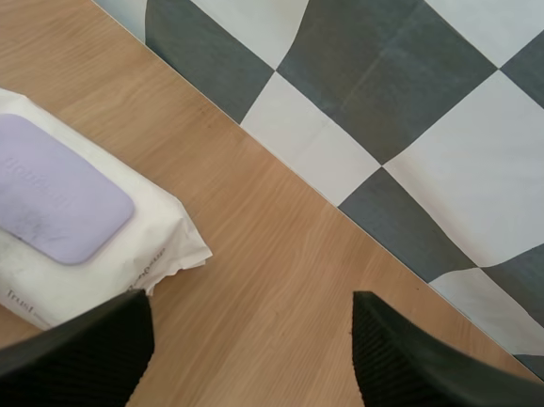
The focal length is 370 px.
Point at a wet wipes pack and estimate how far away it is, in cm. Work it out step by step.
Pixel: (85, 231)
Edges: (7, 307), (110, 155)
Size in pixels = sqrt((110 - 7)**2 + (307 - 155)**2) = 184 px
Physical size ~ 12.1 cm
Depth = focal length * physical size / size in pixels = 370 * 12.1 / 184 = 24.3 cm
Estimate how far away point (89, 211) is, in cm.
24.7
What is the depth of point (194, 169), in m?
0.39
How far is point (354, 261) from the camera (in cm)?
43.3
